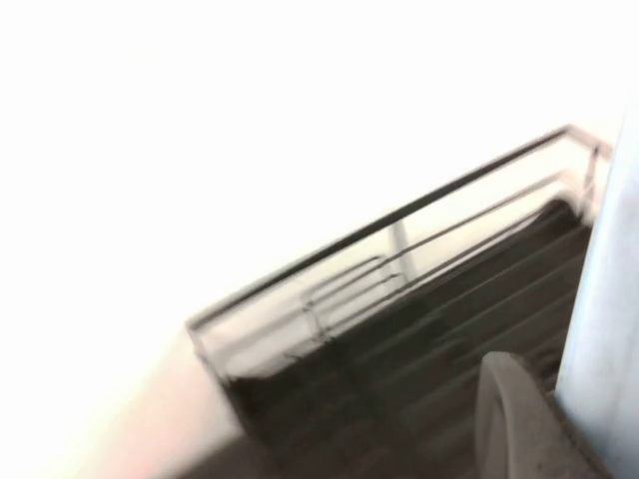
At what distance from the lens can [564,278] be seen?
0.649 meters

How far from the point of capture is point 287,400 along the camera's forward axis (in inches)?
24.62

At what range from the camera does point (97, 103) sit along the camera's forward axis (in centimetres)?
39.7

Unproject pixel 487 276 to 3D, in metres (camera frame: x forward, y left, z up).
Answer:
(0.677, -0.192, -0.033)

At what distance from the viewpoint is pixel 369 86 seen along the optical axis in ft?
1.613

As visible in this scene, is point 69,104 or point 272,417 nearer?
point 69,104

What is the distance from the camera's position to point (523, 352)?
597 millimetres

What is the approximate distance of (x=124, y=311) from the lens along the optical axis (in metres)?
0.514

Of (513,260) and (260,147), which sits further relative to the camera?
(513,260)

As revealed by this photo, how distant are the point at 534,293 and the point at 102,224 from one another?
1.450ft

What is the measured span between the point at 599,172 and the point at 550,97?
0.452 feet

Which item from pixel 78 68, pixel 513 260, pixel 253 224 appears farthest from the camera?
pixel 513 260

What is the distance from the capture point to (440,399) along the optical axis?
22.93 inches

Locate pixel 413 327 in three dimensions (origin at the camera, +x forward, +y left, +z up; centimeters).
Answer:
(65.1, -10.5, -8.7)

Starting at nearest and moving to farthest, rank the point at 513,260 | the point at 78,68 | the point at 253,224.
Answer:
the point at 78,68, the point at 253,224, the point at 513,260

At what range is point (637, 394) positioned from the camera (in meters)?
0.094

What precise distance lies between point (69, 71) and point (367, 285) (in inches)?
14.58

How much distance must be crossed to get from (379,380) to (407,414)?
0.155ft

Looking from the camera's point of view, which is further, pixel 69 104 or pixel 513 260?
pixel 513 260

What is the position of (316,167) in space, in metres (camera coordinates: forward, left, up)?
(0.519, 0.000, 0.070)

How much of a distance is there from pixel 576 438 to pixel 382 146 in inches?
18.65

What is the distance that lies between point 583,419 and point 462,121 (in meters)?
0.493

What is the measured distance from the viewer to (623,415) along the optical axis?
96mm
